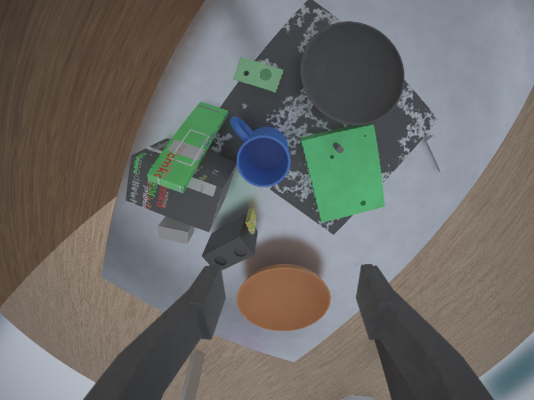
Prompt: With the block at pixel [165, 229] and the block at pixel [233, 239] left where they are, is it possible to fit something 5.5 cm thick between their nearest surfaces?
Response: nope

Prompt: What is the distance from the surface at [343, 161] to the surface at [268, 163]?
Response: 11.9 cm

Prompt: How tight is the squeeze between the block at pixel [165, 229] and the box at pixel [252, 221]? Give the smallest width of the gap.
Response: 10.9 cm

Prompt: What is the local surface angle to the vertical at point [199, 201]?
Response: 90°

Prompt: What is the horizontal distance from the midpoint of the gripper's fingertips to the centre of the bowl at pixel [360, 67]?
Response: 16.9 cm

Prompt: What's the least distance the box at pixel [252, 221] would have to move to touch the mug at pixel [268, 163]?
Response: 7.5 cm

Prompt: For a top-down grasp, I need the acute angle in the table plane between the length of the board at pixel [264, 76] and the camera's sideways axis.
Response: 18°

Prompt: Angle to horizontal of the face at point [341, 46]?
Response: 28°

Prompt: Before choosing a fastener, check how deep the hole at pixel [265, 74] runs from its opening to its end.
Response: 1.3 cm

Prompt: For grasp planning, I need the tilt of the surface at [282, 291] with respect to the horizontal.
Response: 0°

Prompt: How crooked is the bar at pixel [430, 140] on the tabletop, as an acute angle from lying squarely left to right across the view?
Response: 50°

